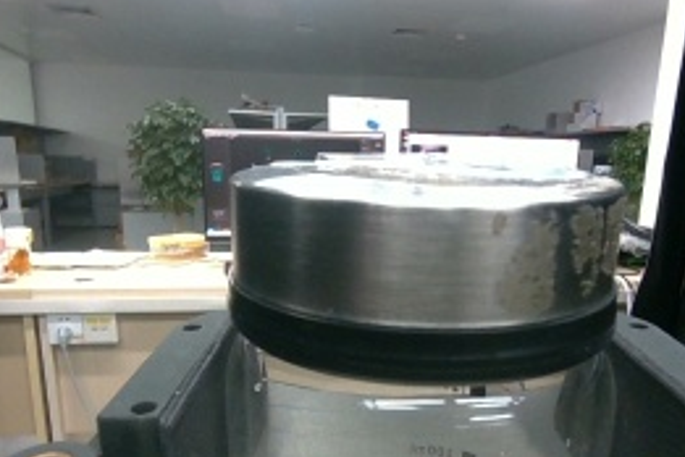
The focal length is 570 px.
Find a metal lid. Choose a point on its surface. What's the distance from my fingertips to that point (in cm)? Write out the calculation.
Where the fingertips would meet: at (412, 343), depth ≈ 11.4 cm
Metal lid: at (444, 256), depth ≈ 6.3 cm
Ahead = object depth - fingertip depth = 6.3 - 11.4 = -5.1 cm
Right of the fingertips ≈ -0.1 cm
Down from the fingertips ≈ -1.3 cm
Straight-line distance = √(ahead² + right² + down²) = √((-5.1)² + (-0.1)² + (-1.3)²) = 5.3 cm
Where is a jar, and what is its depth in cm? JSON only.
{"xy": [423, 290], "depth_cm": 6.4}
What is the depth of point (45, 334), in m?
1.39
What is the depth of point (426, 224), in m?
0.06
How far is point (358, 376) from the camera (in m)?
0.07
